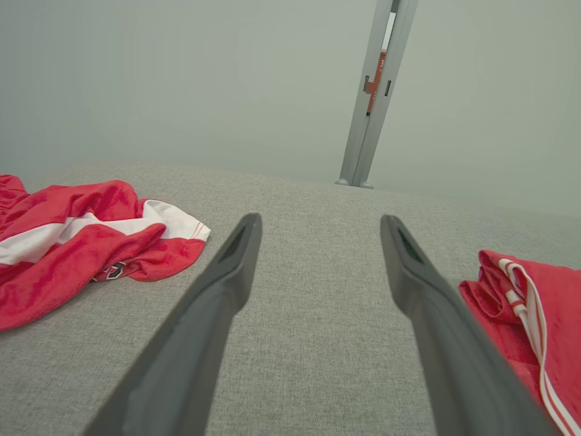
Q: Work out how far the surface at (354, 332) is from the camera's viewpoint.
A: roughly 227 mm
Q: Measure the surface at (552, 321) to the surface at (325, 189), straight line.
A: roughly 290 mm
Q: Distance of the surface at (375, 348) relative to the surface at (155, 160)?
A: roughly 720 mm
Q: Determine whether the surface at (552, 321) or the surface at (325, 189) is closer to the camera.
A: the surface at (552, 321)
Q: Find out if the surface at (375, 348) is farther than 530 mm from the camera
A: no
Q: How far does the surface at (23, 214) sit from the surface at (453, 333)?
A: roughly 313 mm
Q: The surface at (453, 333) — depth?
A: roughly 62 mm
